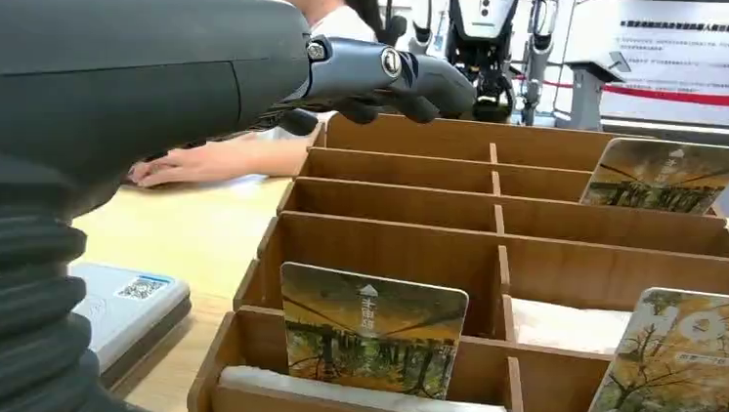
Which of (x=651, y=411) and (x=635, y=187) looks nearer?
(x=651, y=411)

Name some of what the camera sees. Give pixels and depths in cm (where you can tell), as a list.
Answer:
- box wall [389, 254]: 17.1 cm
- sensor [129, 298]

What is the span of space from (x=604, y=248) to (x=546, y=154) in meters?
0.067

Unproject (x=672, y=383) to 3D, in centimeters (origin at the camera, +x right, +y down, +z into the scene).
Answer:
(8.2, 4.7, 10.8)

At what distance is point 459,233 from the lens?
163 millimetres

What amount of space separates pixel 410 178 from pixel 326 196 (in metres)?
0.042

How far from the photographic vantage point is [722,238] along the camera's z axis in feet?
0.529

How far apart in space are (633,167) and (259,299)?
0.149m

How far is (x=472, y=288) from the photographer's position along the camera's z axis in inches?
6.69

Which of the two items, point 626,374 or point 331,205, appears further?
point 331,205

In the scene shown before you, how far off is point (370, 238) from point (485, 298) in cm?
5.2

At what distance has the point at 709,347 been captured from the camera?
10.1 centimetres

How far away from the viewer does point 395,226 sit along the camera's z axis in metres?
0.166

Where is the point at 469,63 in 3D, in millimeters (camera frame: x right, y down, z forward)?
(474, -640, 1878)

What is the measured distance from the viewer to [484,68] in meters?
1.883

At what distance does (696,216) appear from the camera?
163 mm

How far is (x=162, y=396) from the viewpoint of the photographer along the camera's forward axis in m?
0.201
